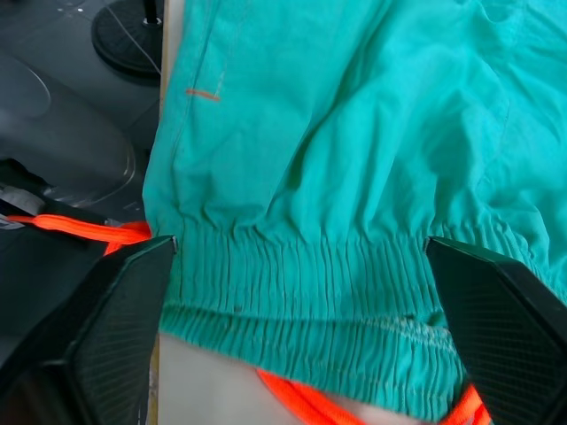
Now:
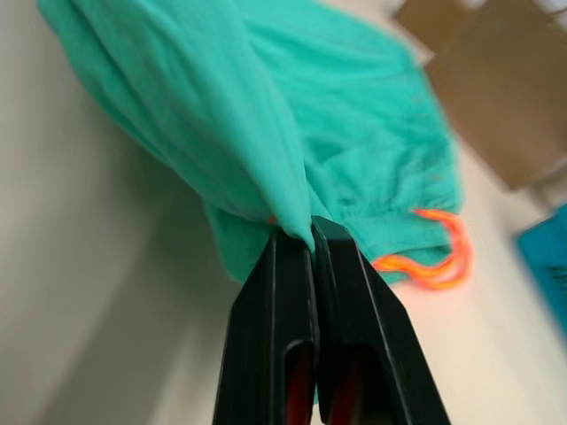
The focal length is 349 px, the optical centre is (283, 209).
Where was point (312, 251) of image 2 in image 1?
moved
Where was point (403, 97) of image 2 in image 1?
out of view
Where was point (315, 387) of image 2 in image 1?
on the gripper
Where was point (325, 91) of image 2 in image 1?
out of view
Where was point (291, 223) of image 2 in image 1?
moved
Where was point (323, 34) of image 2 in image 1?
out of view
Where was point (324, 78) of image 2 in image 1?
out of view
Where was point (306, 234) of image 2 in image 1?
moved
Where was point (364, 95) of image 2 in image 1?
out of view
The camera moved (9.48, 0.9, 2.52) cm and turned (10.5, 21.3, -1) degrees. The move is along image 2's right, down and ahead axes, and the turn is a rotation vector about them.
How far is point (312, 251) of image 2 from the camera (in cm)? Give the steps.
Match in image 1: it moved, so can't triangulate
Depth ≈ 7.3 cm
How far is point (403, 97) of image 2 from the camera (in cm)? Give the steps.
Match in image 1: out of view, so can't triangulate
Depth ≈ 36.2 cm
